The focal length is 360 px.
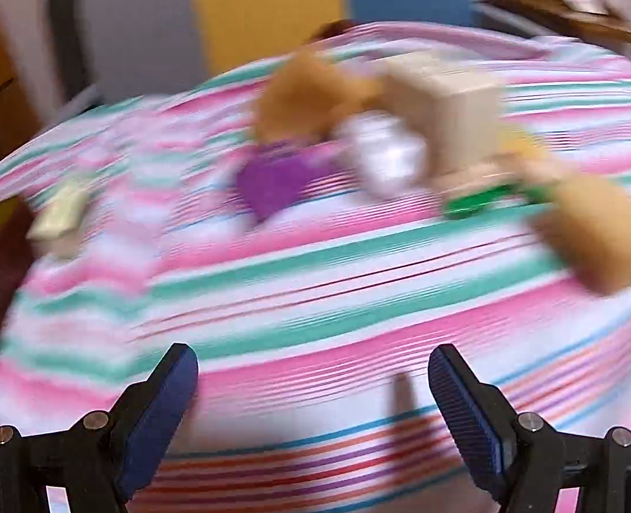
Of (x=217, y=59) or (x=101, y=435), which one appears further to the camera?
(x=217, y=59)

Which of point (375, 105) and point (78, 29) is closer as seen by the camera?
point (375, 105)

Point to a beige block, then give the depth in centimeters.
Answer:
(453, 116), 18.1 centimeters

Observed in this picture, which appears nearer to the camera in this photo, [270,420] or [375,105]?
[270,420]

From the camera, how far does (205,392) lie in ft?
0.481

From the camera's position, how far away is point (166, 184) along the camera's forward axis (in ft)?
0.949

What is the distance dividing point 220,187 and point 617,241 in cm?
25.0

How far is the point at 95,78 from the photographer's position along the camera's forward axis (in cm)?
83.0

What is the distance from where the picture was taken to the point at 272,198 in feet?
0.696

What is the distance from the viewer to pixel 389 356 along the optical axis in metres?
0.149

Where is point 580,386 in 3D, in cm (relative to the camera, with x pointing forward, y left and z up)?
(11.7, -11.6, -5.8)

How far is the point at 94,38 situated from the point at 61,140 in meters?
0.615

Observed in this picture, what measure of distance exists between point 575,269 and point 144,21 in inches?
42.18

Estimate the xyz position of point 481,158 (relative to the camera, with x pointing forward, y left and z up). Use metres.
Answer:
(0.203, -0.105, 0.061)

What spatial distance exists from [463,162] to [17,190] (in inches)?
21.98

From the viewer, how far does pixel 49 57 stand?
950 millimetres

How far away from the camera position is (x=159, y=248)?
0.220m

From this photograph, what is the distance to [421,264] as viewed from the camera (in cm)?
18.3

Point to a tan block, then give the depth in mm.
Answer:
(604, 235), 136 mm
